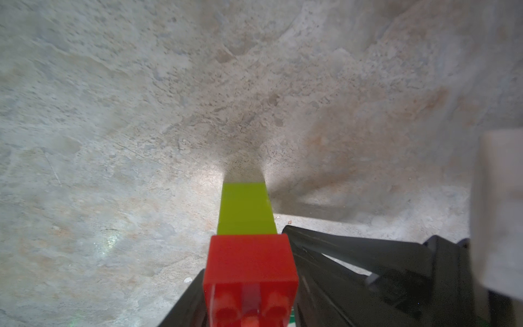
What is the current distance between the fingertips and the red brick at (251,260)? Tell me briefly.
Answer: The straight-line distance between the gripper tips and the red brick at (251,260) is 35 millimeters.
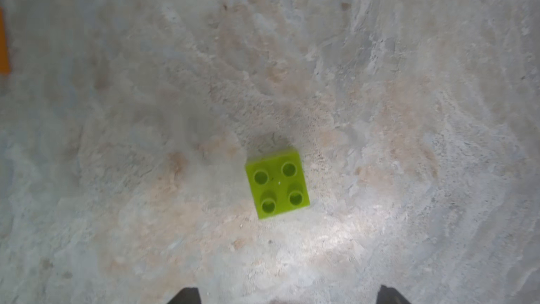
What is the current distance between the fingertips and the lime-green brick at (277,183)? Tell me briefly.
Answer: The straight-line distance between the gripper tips and the lime-green brick at (277,183) is 57 millimeters.
